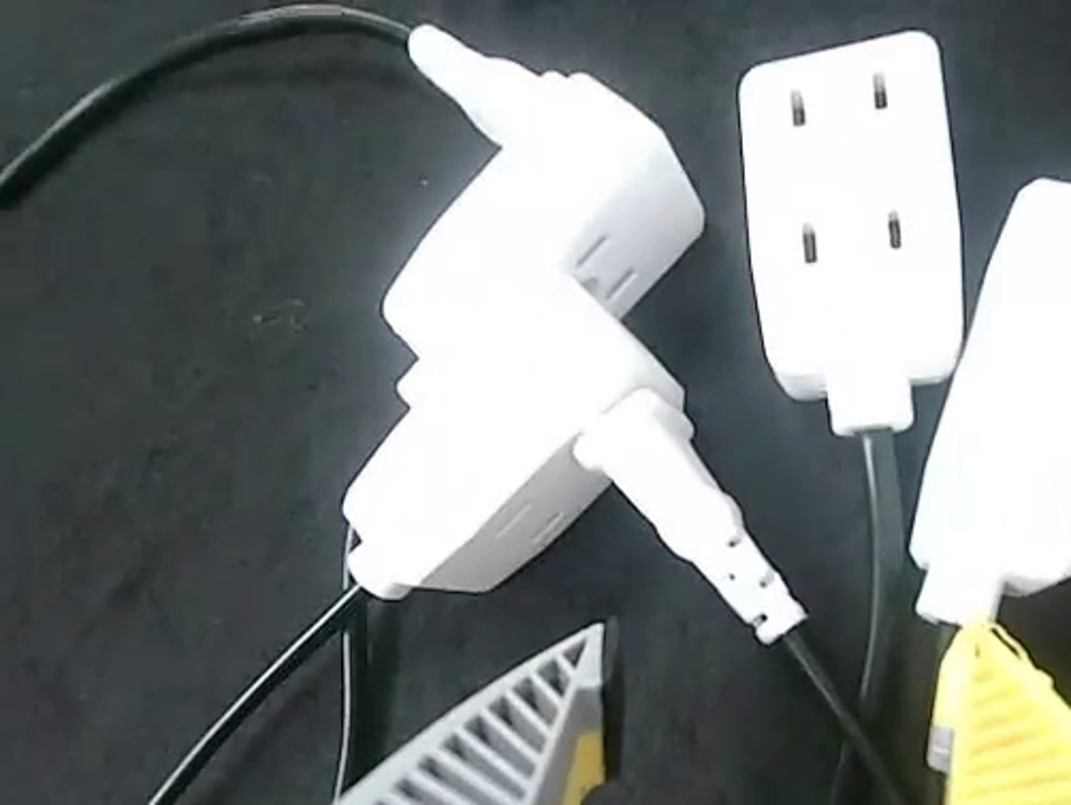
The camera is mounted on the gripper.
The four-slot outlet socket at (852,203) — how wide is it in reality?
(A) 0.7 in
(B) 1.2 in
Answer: B
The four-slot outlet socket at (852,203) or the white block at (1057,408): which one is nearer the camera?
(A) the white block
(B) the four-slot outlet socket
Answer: A
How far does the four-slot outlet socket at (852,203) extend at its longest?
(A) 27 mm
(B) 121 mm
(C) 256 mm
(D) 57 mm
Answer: D
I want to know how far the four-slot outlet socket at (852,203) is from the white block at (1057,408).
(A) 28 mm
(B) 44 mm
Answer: B
